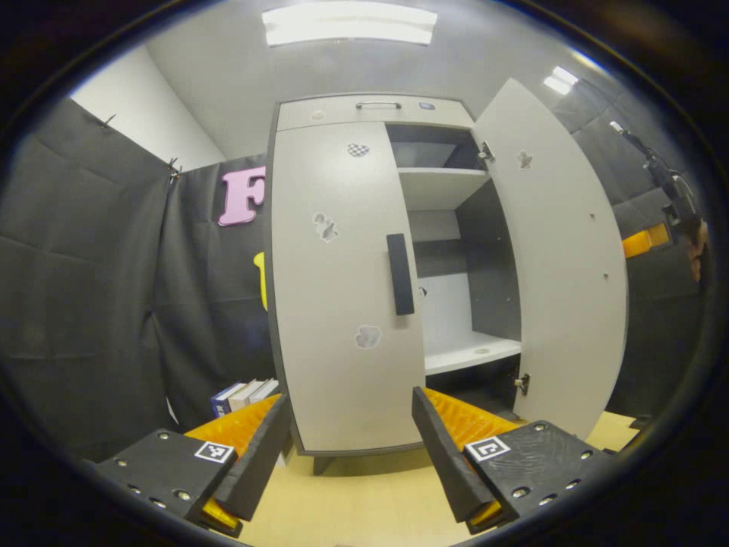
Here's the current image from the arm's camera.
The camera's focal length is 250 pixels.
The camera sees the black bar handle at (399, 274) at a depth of 38 centimeters.
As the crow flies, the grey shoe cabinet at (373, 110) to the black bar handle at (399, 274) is 47 centimeters.
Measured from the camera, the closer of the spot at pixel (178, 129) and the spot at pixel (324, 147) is the spot at pixel (324, 147).
